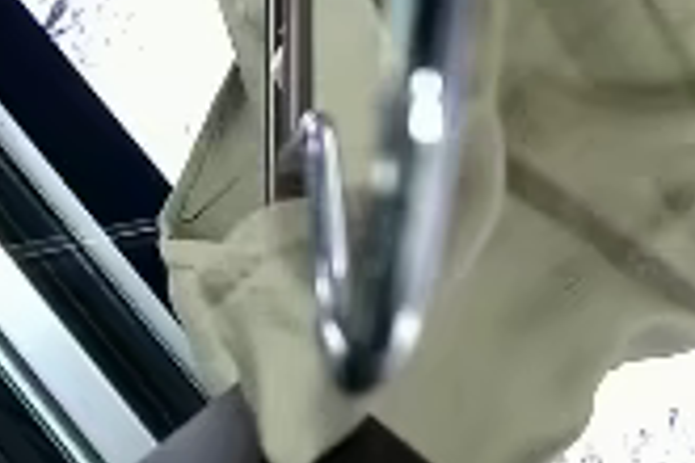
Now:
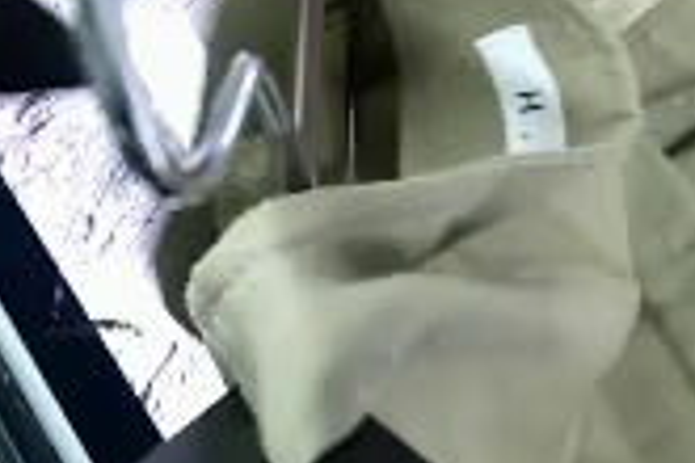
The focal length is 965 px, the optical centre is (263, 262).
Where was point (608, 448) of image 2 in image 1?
[538, 38]
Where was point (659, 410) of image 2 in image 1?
out of view
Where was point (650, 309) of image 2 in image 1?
out of view
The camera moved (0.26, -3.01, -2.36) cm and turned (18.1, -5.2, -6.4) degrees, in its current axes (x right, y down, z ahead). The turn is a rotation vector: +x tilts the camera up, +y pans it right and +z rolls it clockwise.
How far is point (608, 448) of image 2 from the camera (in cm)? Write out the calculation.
In image 1: (538, 38)
Lens distortion: small
Without the rotation = (538, 38) rotated by (-18.1, 5.2, 6.4) degrees = (637, 382)
Parallax in y = 382 - 448 = -66 px
Pixels from centre = 382 - 262 = 120 px
Depth = (focal length * move down - pixels from centre * move ahead) / parallax = (965 * (-3.01) - 120 * (-2.36)) / (-66) = (-2904.65 - (-283.2)) / (-66) = -2621.45 / (-66) = 39.7 cm
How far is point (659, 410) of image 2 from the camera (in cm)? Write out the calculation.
In image 1: out of view, so can't triangulate
Depth by eye ≈ 39.0 cm
